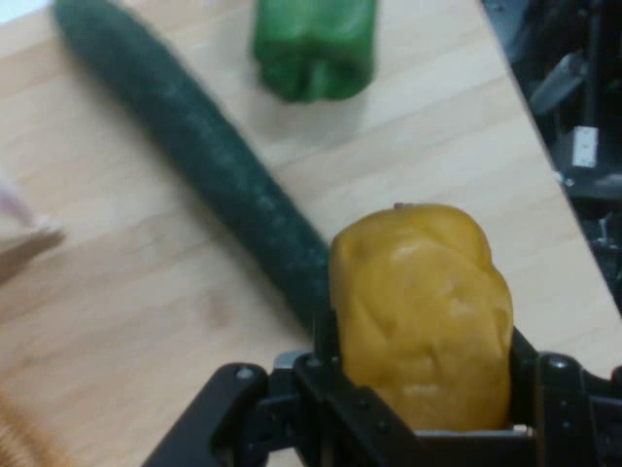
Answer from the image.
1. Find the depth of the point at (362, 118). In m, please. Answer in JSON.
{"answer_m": 0.337}
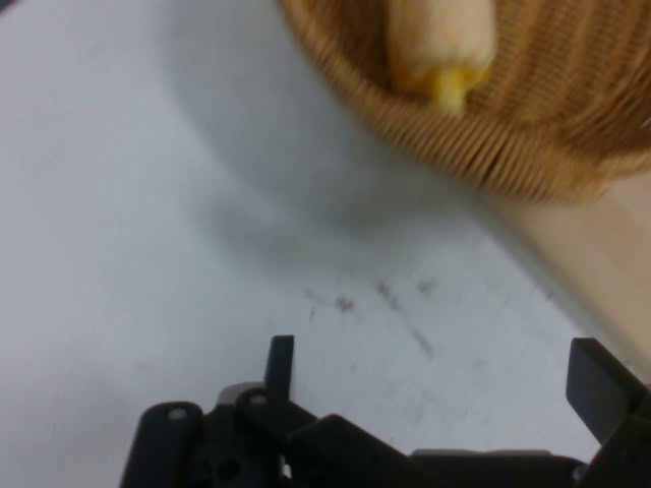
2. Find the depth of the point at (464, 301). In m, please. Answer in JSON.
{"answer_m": 0.321}
